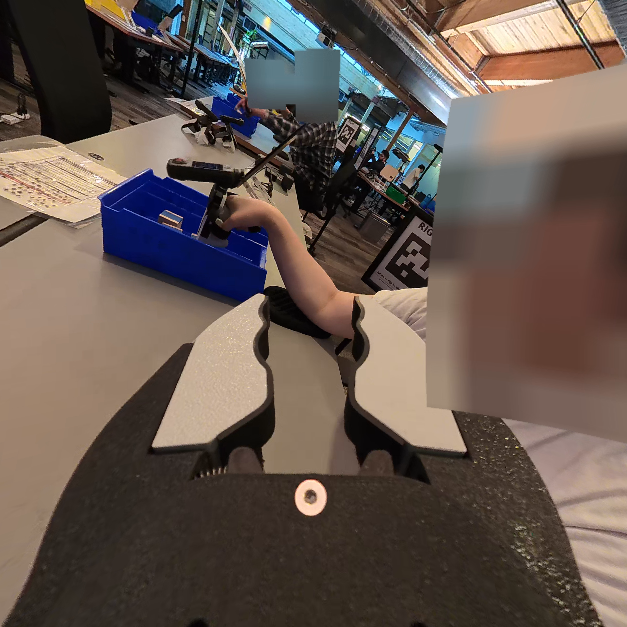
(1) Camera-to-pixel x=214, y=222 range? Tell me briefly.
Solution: 50.6 centimeters or so.
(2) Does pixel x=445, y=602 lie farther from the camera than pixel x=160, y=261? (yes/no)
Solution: no
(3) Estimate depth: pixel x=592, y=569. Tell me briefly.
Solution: Close to 22.2 centimeters.
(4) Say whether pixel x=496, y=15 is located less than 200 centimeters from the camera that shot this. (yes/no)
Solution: no
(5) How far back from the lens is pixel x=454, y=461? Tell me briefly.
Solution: Looks like 6.0 centimeters.
